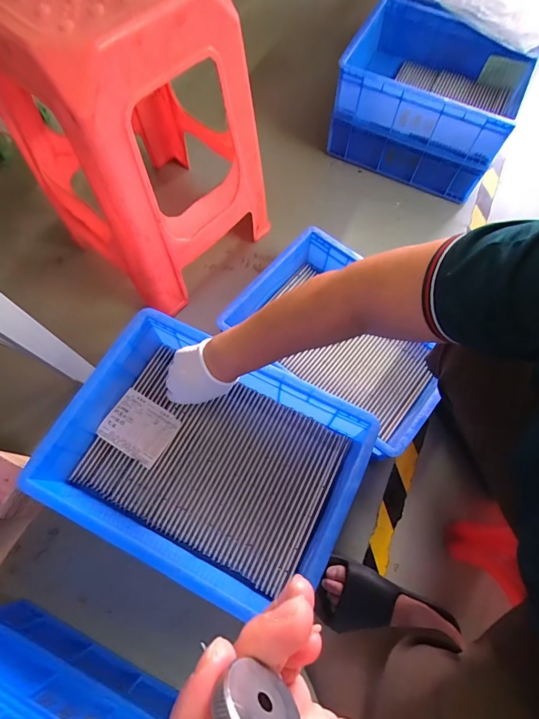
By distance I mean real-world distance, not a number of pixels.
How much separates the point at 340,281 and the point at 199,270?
1.845 feet

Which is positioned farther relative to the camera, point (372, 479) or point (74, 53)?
point (372, 479)

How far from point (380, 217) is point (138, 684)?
106.4 centimetres

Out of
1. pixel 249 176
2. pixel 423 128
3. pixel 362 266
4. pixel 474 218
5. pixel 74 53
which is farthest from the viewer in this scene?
pixel 474 218

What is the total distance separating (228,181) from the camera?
2.274 feet

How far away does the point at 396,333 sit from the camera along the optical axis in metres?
0.362

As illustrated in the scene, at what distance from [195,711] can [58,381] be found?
0.710 meters

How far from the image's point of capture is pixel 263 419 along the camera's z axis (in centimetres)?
57.9

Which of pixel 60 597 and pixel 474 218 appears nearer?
pixel 60 597

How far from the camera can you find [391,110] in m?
0.816

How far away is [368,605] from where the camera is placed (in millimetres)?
512

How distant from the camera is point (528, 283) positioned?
23.9 centimetres

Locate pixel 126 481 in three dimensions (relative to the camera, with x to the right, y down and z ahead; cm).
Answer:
(-21.7, 18.7, 54.2)

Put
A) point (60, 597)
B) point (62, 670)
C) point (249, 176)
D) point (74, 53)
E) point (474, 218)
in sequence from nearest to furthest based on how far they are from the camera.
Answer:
point (74, 53), point (62, 670), point (60, 597), point (249, 176), point (474, 218)

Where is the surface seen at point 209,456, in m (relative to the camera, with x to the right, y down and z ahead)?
(-0.093, 0.153, 0.558)

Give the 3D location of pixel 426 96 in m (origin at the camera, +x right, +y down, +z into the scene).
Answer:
(0.318, -0.528, 0.753)

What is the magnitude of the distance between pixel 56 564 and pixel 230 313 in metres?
0.528

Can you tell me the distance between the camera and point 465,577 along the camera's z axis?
0.629m

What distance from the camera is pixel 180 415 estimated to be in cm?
57.9

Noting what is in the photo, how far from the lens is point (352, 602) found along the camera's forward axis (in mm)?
524

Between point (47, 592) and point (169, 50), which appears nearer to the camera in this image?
point (169, 50)

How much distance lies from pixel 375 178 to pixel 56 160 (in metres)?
0.726

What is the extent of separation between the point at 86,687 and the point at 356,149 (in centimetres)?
115.5
